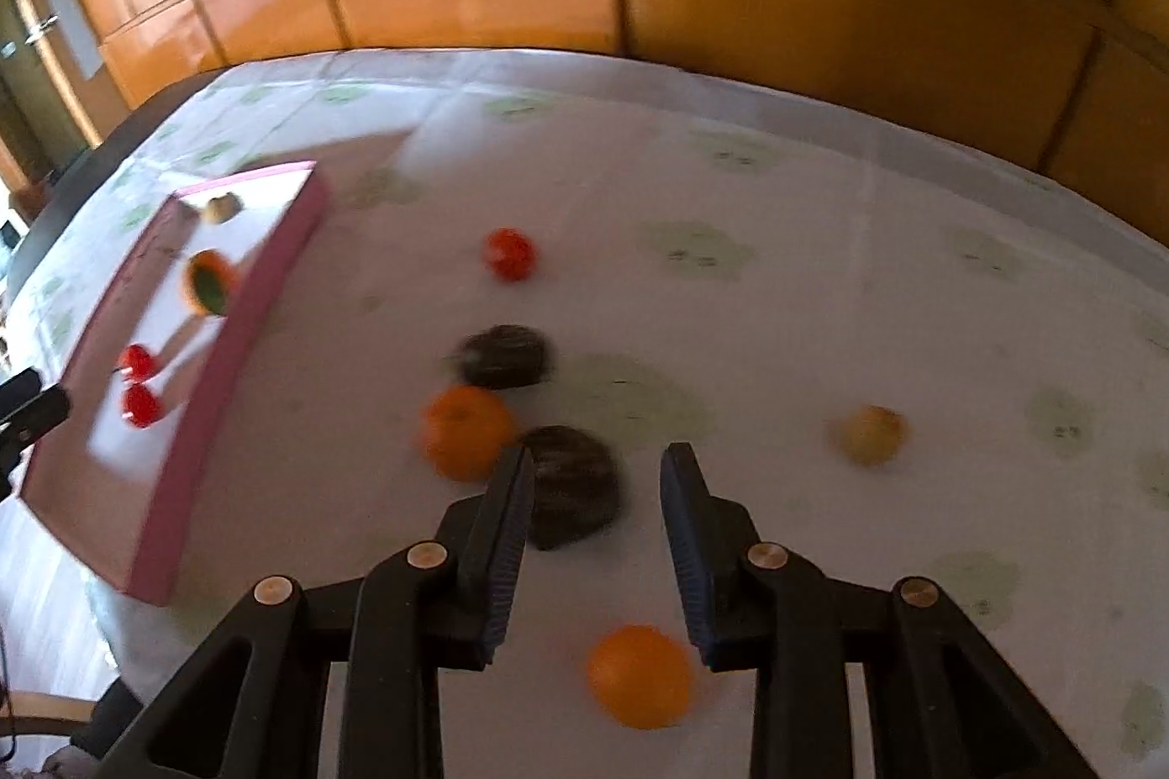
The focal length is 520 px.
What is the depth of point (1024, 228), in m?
0.267
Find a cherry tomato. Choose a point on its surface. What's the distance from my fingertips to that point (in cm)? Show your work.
Where the fingertips would meet: pixel (601, 462), depth ≈ 12.9 cm
Cherry tomato: pixel (511, 254), depth ≈ 25.6 cm
Forward = object depth − fingertip depth = 25.6 − 12.9 = 12.7 cm
Right of the fingertips ≈ -4.4 cm
Down from the fingertips ≈ -7.0 cm
Straight-line distance = √(forward² + right² + down²) = √(12.7² + (-4.4)² + (-7.0)²) = 15.2 cm
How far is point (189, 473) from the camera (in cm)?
19.7
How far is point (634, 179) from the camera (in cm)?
30.9
